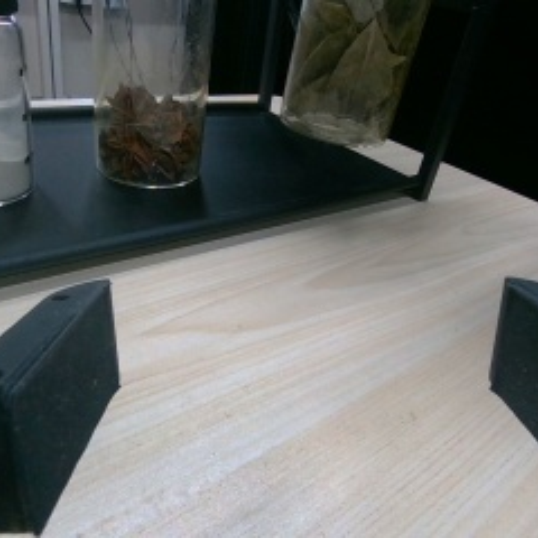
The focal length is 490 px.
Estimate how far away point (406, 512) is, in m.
0.144
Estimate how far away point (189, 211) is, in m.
0.274
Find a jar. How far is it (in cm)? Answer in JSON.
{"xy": [348, 66], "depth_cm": 25.5}
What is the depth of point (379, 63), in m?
0.253
